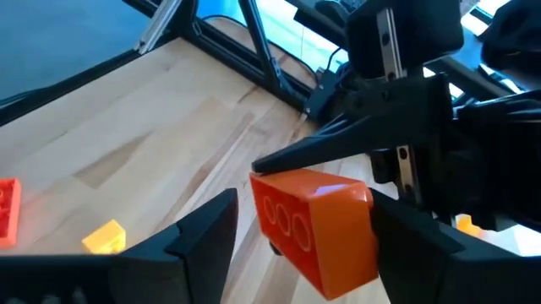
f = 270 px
Determine whether the red block @ [10, 185] is within 600 millimeters of the end-effector fingertips. Write 1 for yes and 0 for no. 1
how far sideways is the yellow block @ [104, 241] from the tool tip
A rough figure will do. Use a full sentence. To line the gripper up with the yellow block @ [104, 241], it needs to move 176 millimeters to the left.
How much approach distance remains between the fingertips and the yellow block @ [104, 241]? A rough figure will do. Use a full sentence. The approach-axis offset between the TCP and the yellow block @ [104, 241] is 119 millimeters.
To line the tool tip up with the yellow block @ [104, 241], do you move up or down in the image? Use a full sentence. From the wrist cam's viewpoint, getting the tool on the yellow block @ [104, 241] means going down.
